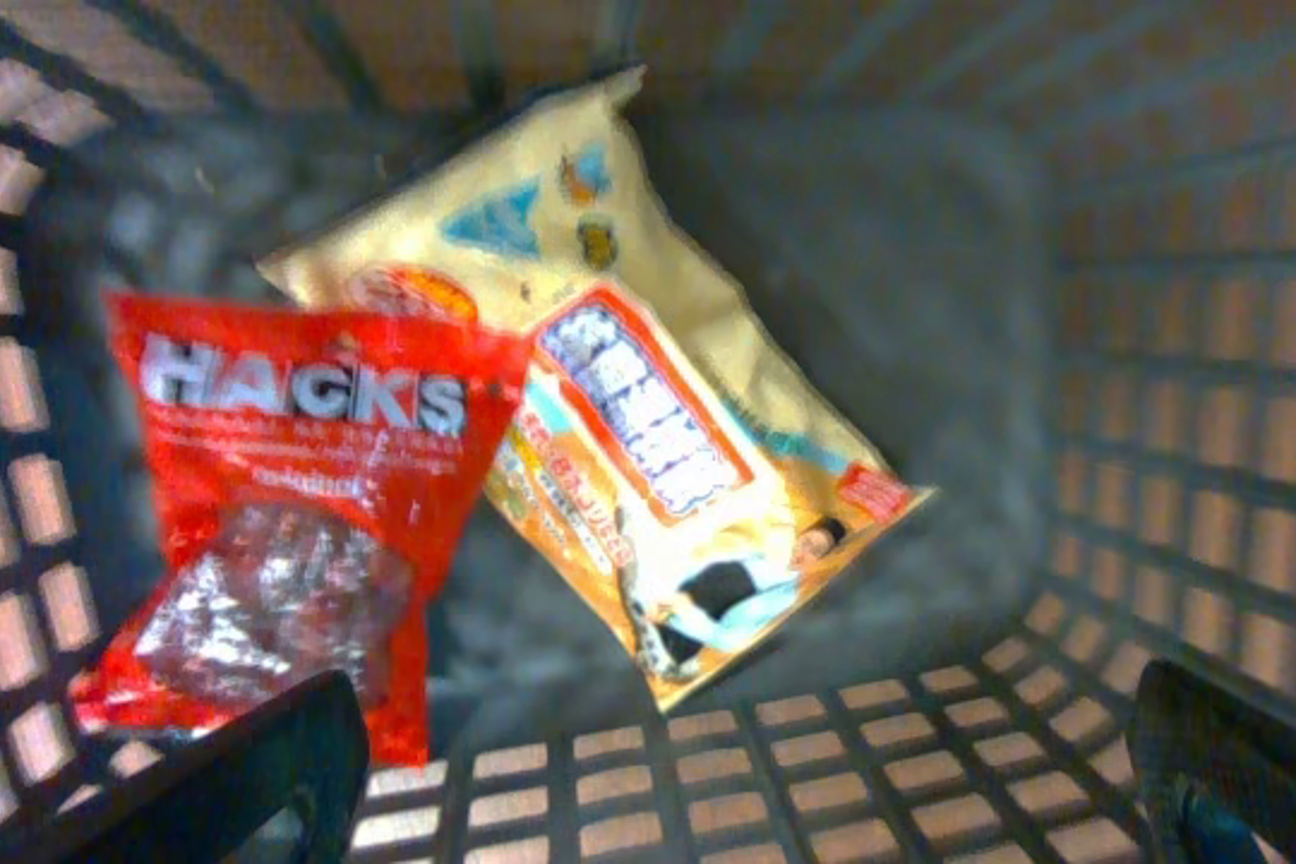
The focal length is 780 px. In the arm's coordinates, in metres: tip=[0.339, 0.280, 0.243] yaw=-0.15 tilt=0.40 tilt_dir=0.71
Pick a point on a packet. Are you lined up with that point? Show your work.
Packet: pixel (690, 483)
Where the gripper would land: (611, 450)
Error right in the picture ≈ 0.025 m
Error up in the picture ≈ -0.011 m
Picture right, in the arm's axes = (cos(yaw), sin(yaw)) = (cos(-0.15), sin(-0.15)) = (0.989, -0.149)
Picture up, in the arm's axes = (-sin(yaw), cos(yaw)) = (0.149, 0.989)
Move = error right × picture right + error up × picture up = 0.025 × (0.989, -0.149) + (-0.011) × (0.149, 0.989) = (0.023, -0.015) m
Goal = tip + move = (0.339, 0.280) + (0.023, -0.015) = (0.362, 0.265) m
Distance to move = √(0.023² + (-0.015)²) = 0.027 m
Lined up (within 0.02 m)? 0.027 ≥ 0.02, so no
